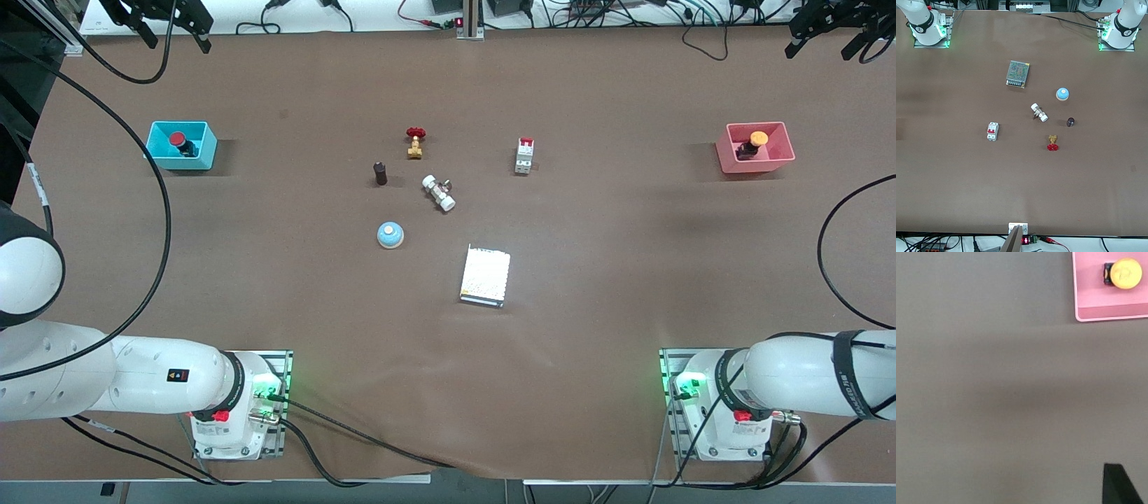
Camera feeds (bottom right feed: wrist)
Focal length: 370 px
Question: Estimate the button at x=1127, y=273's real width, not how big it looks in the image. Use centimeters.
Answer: 4.2 centimeters.

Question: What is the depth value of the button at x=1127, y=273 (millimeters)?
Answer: 464 millimeters.

